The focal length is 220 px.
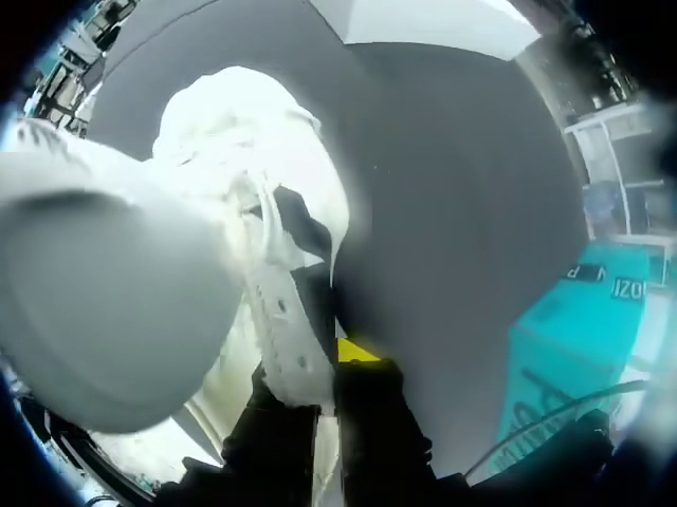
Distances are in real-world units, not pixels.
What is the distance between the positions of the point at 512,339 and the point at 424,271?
0.150m

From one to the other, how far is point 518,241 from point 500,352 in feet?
0.413

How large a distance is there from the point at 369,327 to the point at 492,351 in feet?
0.504

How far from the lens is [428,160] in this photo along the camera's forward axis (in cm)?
16.3

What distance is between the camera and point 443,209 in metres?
0.166

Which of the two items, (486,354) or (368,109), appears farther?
(486,354)

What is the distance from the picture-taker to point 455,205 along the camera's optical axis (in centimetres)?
16.7

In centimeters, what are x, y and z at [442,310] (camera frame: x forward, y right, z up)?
(17.3, 9.6, -4.8)

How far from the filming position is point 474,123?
0.532 feet

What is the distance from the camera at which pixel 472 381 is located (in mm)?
183

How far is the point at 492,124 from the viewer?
0.536ft

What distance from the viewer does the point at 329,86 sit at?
153 mm

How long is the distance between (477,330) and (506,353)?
7.4 cm

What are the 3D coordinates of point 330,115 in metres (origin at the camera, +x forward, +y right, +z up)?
(0.156, -0.001, 0.113)

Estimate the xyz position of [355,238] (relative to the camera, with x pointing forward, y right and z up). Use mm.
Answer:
(164, 18, 12)

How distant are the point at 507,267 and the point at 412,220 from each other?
0.122 meters

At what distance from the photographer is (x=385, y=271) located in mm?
167

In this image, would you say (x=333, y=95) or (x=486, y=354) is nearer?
(x=333, y=95)

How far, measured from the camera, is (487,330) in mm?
178
